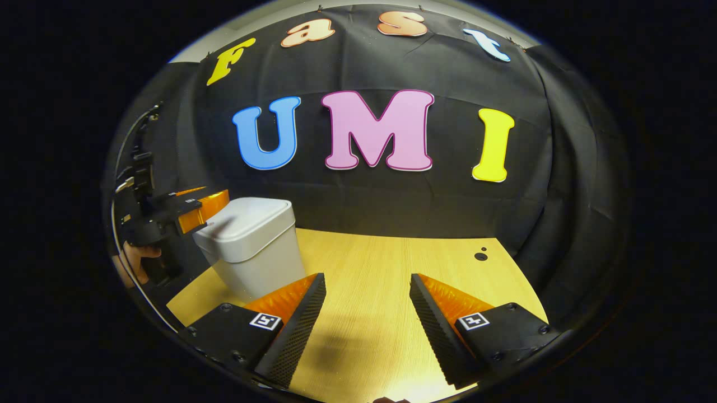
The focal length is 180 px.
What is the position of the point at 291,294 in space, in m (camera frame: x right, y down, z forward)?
(-0.050, 0.070, 0.104)

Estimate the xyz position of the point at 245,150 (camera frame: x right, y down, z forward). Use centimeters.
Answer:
(-48.2, -26.8, 58.3)

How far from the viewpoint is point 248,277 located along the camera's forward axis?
0.899 ft

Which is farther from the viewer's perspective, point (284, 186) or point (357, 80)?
point (284, 186)

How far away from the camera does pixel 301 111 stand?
1.767ft

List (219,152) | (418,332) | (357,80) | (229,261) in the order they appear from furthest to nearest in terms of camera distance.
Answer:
(219,152) → (357,80) → (418,332) → (229,261)

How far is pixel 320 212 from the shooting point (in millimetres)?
755

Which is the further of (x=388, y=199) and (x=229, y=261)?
(x=388, y=199)

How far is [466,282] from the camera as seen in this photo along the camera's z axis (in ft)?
1.58

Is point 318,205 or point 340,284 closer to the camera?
point 340,284

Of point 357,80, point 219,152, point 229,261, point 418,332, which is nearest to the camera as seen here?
point 229,261

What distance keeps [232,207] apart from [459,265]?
764mm

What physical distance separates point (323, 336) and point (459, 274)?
1.639 ft

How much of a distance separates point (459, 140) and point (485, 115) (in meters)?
0.18

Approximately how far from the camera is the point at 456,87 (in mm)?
422

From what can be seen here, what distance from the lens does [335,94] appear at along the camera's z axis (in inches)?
19.62

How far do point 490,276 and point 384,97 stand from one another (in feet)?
2.70

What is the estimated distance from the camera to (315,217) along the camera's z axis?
773 mm

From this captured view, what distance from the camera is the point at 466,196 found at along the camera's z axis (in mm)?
619

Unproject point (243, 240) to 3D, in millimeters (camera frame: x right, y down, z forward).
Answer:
(-207, 66, 258)

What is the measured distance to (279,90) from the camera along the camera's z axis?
19.31 inches

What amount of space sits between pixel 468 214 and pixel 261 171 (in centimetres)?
90.1

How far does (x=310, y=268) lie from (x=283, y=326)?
0.56m
